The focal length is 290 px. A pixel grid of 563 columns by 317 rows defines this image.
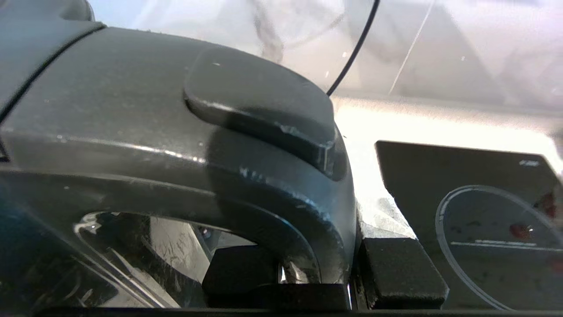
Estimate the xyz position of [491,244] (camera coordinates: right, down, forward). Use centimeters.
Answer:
(30.2, 11.9, 40.7)

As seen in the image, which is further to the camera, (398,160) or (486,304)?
(398,160)

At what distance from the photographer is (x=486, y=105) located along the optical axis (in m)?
0.52

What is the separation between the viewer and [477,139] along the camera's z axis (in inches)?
20.99

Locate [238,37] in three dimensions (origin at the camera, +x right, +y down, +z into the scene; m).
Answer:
(-0.064, -0.180, 0.412)

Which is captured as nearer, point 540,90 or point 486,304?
point 486,304

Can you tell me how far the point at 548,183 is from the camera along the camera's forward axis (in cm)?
48.2

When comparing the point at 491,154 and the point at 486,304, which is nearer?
the point at 486,304

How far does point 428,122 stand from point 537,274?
0.28m

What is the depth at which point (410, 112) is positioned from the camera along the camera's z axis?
1.726 ft

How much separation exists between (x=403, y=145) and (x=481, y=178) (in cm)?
13.6

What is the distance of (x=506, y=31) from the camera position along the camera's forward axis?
1.364 feet

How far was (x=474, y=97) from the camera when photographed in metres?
0.51

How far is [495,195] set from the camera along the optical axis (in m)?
0.46

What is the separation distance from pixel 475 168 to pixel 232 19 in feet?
1.52

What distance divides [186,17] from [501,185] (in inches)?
21.96

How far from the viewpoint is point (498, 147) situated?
525mm

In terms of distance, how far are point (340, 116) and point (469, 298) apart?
332 millimetres

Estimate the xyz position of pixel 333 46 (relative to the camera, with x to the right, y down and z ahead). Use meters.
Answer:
(0.077, -0.172, 0.427)

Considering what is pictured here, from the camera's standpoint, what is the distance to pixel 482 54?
44.4cm

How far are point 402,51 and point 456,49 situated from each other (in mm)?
84
